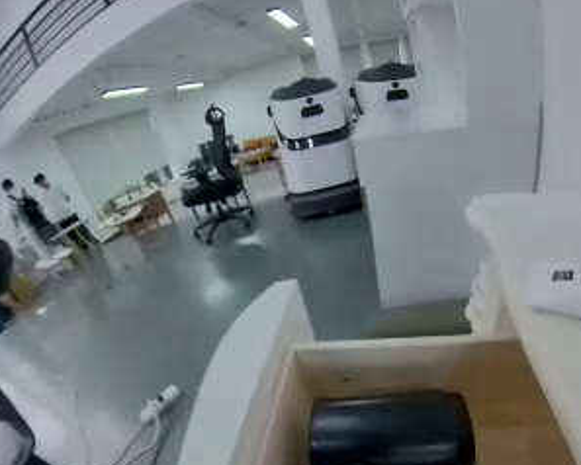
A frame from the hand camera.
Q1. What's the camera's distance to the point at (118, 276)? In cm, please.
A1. 276.4 centimetres

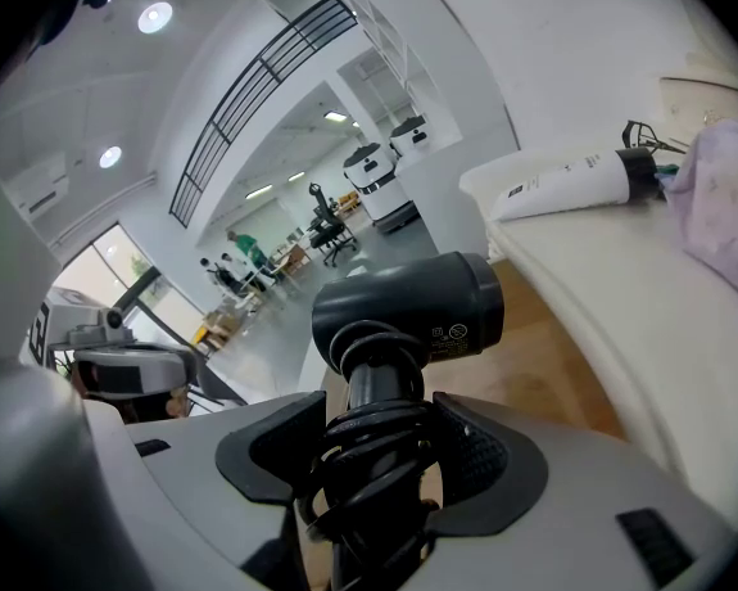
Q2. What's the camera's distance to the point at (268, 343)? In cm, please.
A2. 228.7 centimetres

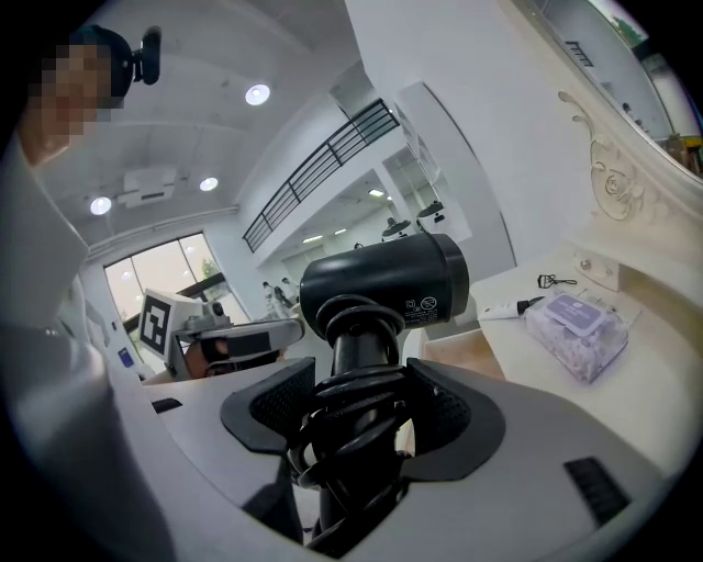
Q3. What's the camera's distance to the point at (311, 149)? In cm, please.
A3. 328.1 centimetres

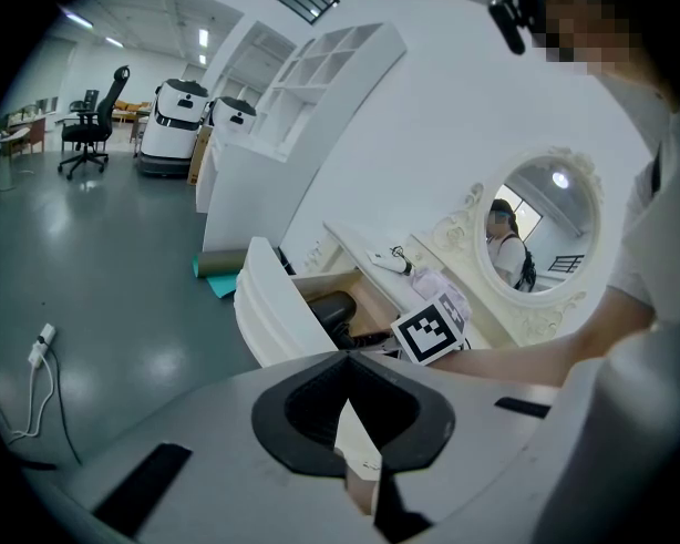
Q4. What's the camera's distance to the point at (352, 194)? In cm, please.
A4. 88.1 centimetres

